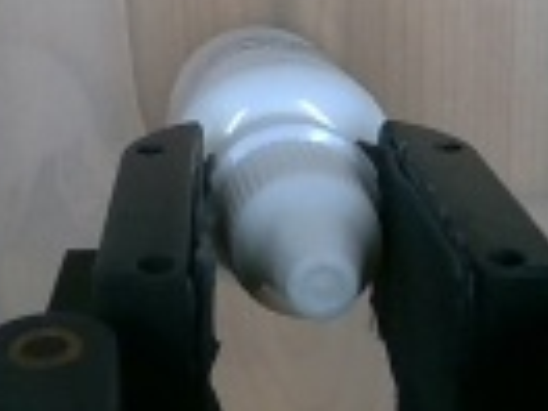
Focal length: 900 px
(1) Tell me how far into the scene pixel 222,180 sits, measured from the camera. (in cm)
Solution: 10.4
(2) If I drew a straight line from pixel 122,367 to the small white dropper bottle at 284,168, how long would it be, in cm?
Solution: 3.0
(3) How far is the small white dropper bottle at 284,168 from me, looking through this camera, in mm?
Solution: 98
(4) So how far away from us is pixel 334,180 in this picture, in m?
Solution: 0.097
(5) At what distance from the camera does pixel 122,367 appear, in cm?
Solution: 7.7
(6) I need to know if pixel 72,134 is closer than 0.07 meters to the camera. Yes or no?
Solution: no
